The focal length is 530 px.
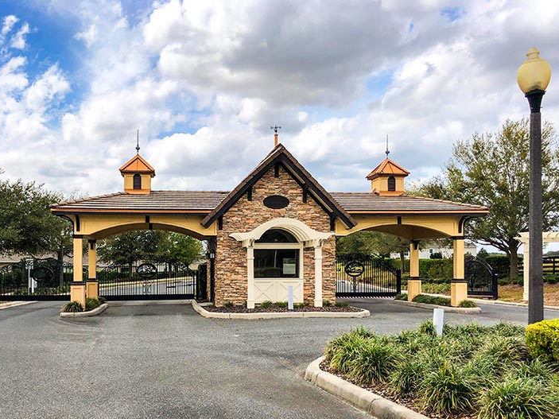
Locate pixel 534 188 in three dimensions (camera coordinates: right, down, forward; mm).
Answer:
(3617, -304, 7616)

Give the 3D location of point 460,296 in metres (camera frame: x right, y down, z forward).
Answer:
(6.72, 3.22, 19.88)

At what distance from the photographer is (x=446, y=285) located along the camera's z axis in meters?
29.2

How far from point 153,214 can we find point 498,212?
769 inches

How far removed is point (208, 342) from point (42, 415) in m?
5.56

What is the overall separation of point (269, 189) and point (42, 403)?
12.5 metres

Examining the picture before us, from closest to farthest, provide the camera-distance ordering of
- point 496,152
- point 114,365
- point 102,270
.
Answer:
point 114,365 < point 102,270 < point 496,152

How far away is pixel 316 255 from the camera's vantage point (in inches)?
725

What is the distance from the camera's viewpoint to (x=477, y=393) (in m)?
6.15

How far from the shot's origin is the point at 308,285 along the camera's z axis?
18663 millimetres

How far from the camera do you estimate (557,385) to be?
20.3 feet

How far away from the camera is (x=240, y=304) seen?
1818 cm

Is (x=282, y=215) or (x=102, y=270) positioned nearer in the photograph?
(x=282, y=215)

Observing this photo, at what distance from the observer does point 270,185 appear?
1861cm

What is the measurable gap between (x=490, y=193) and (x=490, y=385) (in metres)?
25.0

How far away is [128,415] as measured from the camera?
6299mm

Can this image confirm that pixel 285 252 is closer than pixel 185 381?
No

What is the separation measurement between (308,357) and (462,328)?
9.80 ft

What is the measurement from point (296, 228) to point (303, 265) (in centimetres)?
149

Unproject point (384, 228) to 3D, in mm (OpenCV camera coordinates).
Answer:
(4608, 840, 23481)

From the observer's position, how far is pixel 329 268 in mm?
18786

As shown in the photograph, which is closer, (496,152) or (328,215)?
(328,215)

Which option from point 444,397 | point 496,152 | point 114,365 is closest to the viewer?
point 444,397
